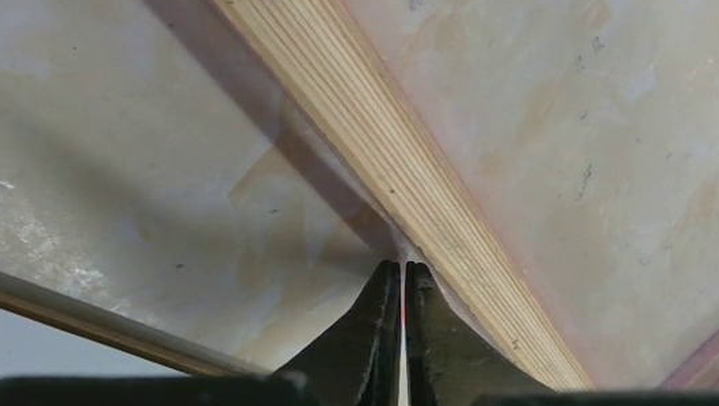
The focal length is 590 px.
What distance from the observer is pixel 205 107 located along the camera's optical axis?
0.381 feet

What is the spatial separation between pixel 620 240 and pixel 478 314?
2.30 inches

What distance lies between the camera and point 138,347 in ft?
0.44

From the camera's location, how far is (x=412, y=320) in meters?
0.10

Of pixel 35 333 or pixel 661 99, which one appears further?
pixel 661 99

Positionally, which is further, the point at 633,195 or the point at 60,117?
the point at 633,195

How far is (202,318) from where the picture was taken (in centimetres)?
13.7

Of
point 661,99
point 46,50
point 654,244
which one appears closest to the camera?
point 46,50

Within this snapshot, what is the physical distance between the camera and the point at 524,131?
0.494 ft

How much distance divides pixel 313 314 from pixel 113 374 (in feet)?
0.15

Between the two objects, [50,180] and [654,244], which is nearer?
[50,180]

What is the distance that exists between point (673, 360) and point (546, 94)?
0.15m

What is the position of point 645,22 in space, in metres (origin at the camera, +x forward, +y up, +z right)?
(0.150, 0.048, 0.077)

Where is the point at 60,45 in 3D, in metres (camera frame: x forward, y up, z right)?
(0.102, 0.027, -0.050)

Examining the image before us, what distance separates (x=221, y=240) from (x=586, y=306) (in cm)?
12.9

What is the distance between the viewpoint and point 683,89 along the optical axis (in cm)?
16.7

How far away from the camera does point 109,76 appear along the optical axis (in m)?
0.11

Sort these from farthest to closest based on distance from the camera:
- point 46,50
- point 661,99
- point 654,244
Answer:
point 654,244
point 661,99
point 46,50

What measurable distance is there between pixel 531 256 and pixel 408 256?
4.4 centimetres

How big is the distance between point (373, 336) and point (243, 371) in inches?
2.76

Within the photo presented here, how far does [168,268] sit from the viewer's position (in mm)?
128

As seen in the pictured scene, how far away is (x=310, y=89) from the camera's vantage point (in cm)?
12.0

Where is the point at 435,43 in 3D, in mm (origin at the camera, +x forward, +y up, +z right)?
(129, 35, 17)
